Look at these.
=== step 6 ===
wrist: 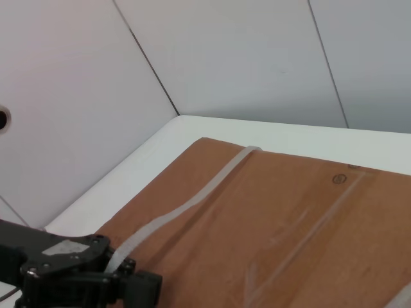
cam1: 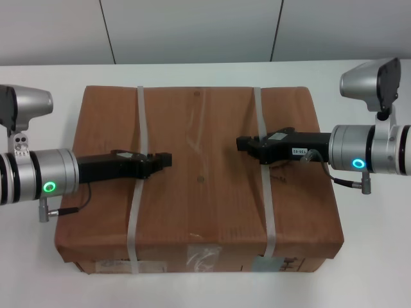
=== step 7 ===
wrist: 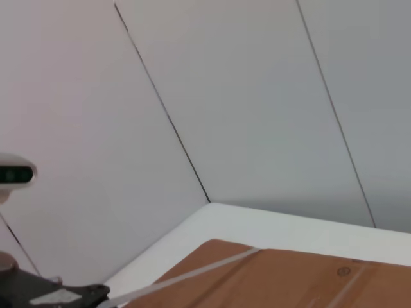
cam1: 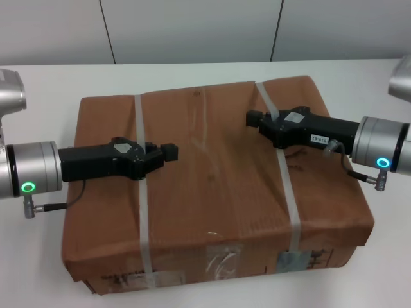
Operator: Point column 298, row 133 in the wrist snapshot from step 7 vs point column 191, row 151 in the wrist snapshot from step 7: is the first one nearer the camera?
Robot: Yes.
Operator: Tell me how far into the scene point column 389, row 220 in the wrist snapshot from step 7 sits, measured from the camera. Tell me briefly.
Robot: Looks like 66.4 cm.
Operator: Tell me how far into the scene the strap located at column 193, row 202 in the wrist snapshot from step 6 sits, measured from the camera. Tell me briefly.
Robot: About 38.5 cm.
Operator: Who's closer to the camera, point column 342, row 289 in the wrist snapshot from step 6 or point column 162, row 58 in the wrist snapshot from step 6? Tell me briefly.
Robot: Point column 342, row 289 in the wrist snapshot from step 6 sits closer.
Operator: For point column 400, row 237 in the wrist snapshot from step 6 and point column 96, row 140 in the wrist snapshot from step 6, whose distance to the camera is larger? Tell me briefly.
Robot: Point column 96, row 140 in the wrist snapshot from step 6 is more distant.
